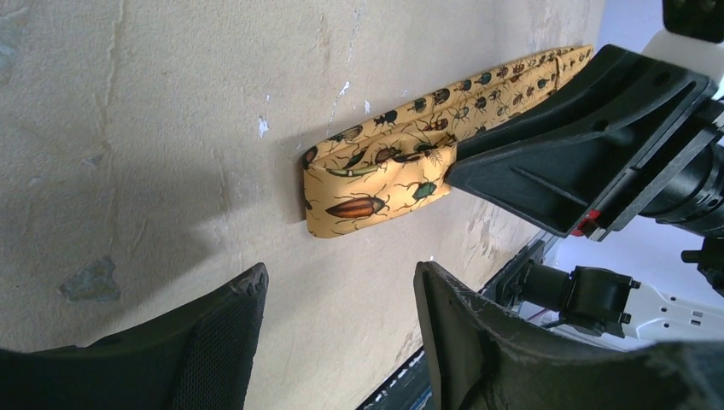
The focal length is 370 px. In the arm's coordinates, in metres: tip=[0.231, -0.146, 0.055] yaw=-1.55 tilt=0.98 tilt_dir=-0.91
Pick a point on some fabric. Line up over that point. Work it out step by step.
Fabric: at (376, 168)
Going straight down, the gripper lands at: (272, 238)
Offset right in the image ≈ 0.039 m
Offset up in the image ≈ 0.033 m
Image right, in the arm's axes = (cos(yaw), sin(yaw)) = (cos(-1.55), sin(-1.55)) = (0.021, -1.000)
Image up, in the arm's axes = (-sin(yaw), cos(yaw)) = (1.000, 0.021)
Move = offset right · image right + offset up · image up = 0.039 · (0.021, -1.000) + 0.033 · (1.000, 0.021) = (0.034, -0.038) m
New position = tip + move = (0.231, -0.146) + (0.034, -0.038) = (0.265, -0.184) m
Length of the move = √(0.034² + (-0.038)²) = 0.051 m
Already lined up (within 0.02 m)? 0.051 ≥ 0.02, so no
